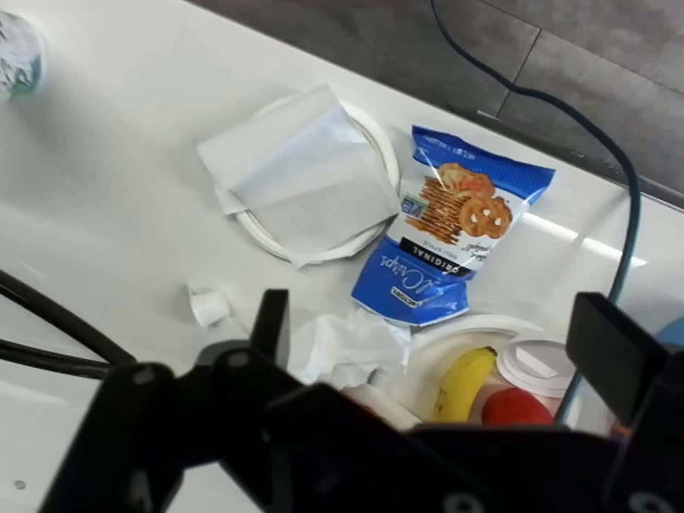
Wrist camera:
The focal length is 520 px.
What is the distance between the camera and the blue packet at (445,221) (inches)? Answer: Close to 17.5 in.
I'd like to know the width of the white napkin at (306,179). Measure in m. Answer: Approximately 0.133 m.
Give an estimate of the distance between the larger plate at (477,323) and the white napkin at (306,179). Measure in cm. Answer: It's about 21.6 cm.
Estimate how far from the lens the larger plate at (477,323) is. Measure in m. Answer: Close to 0.507 m.
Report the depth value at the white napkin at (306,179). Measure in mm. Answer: About 458 mm.
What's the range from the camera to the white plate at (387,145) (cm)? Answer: Looks like 45.8 cm.
